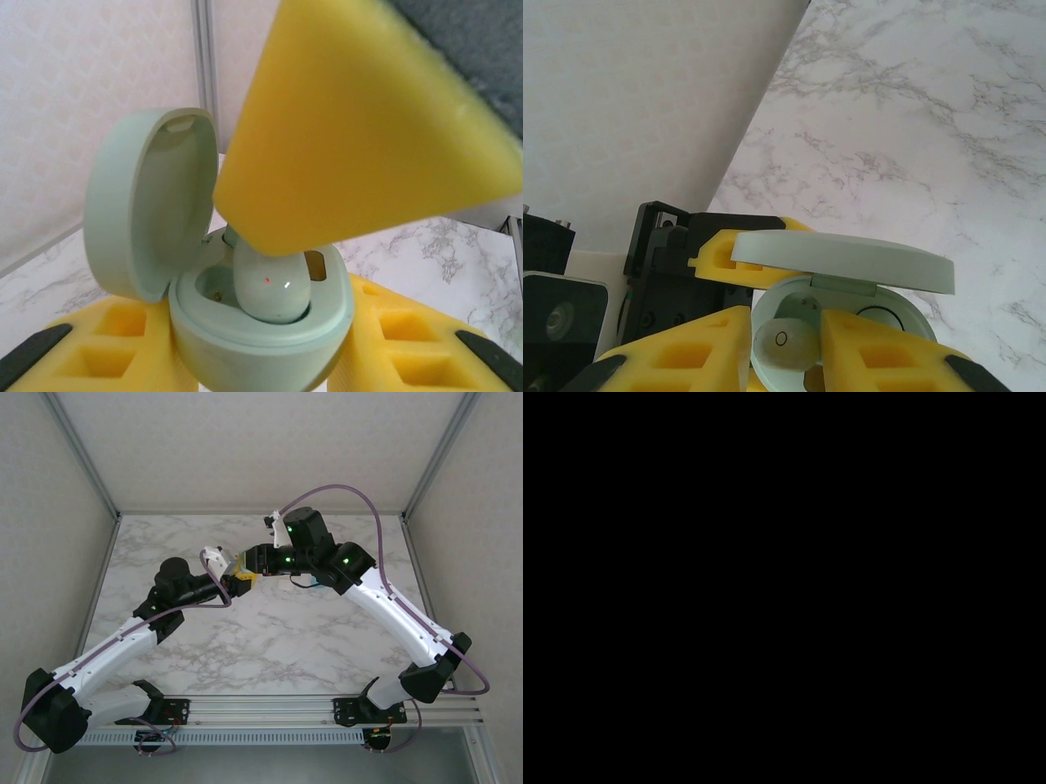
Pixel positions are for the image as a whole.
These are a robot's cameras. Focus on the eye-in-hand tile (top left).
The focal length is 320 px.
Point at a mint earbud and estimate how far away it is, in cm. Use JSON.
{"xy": [270, 286], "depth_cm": 5.6}
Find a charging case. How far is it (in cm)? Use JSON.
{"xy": [270, 347], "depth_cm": 5.2}
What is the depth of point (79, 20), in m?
0.506
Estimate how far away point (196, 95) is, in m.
0.821
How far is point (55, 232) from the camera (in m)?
0.579
